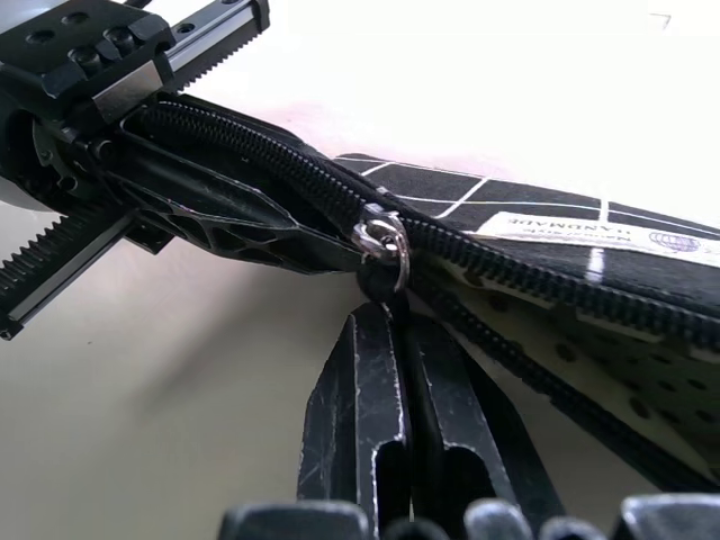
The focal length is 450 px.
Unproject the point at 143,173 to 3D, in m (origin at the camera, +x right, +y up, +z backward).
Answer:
(-0.049, 0.022, -0.102)

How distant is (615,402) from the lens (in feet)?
0.260

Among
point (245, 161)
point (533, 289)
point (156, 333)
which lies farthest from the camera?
point (156, 333)

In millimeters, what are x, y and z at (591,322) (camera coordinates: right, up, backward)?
(38, -9, -71)

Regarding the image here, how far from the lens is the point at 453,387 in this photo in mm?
66

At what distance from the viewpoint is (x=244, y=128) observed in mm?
92

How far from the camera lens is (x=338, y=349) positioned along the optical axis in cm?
7.6

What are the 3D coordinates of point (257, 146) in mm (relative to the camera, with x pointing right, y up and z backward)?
(-19, 25, -89)

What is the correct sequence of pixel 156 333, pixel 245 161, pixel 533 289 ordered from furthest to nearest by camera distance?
pixel 156 333, pixel 245 161, pixel 533 289

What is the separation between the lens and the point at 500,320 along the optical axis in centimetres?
7.5

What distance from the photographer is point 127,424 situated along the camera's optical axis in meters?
0.120

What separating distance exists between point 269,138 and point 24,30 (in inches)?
2.49

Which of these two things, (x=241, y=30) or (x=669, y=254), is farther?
(x=241, y=30)

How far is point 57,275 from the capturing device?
10.0 centimetres

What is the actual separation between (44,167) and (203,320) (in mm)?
57

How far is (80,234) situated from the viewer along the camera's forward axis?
4.06 inches

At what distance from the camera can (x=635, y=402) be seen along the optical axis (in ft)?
0.257

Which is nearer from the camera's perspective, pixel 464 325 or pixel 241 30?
pixel 464 325

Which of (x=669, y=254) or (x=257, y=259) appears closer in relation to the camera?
(x=669, y=254)

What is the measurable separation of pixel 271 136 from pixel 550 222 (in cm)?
5.6

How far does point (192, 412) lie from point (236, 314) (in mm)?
30
